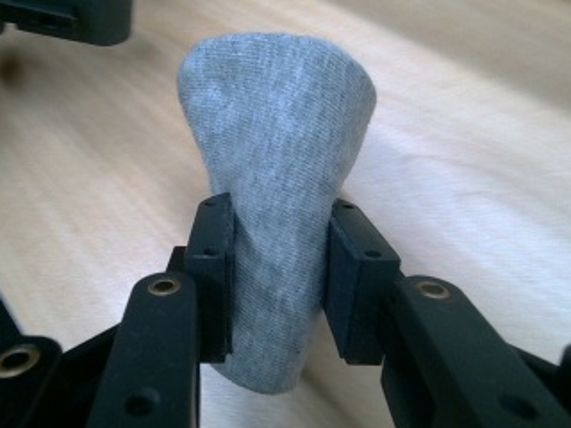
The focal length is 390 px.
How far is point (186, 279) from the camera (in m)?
0.071
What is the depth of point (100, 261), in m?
0.148
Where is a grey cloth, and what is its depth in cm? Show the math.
Location: (277, 93)
Edge pixels: (276, 34), (276, 391)
Apparent size = 391 − 34 = 357 px
Real size ≈ 7.8 cm
Depth = focal length × real size ÷ apparent size = 390 × 7.8 ÷ 357 = 8.5 cm
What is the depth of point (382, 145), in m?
0.136
